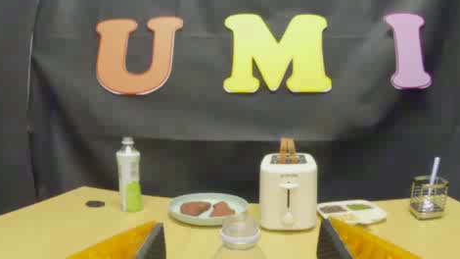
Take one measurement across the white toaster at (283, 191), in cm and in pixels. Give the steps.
True span ~ 11.6 cm
Edges: (260, 191), (316, 191)
Span in the image = 316 - 260 = 56 px
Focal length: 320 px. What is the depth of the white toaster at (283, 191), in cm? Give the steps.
Distance = focal length * true span / span in the image = 320 * 11.6 / 56 = 66.3 cm
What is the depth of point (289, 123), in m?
0.951
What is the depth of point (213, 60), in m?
0.994
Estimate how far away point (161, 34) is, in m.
1.010
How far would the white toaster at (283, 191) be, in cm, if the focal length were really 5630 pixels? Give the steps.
Distance = focal length * true span / span in the image = 5630 * 11.6 / 56 = 1166.2 cm
